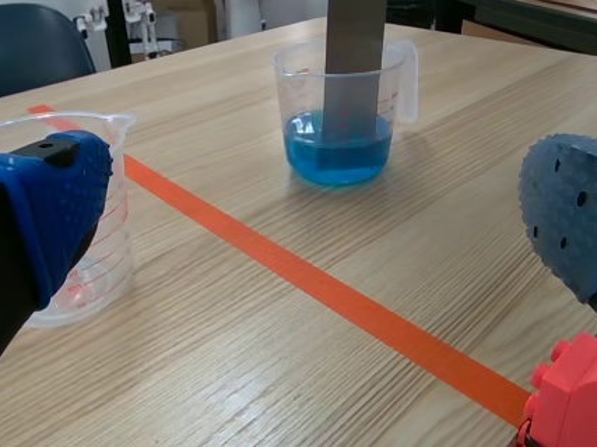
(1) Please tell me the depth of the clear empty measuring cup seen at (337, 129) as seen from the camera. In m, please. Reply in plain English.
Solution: Somewhere near 0.366 m.
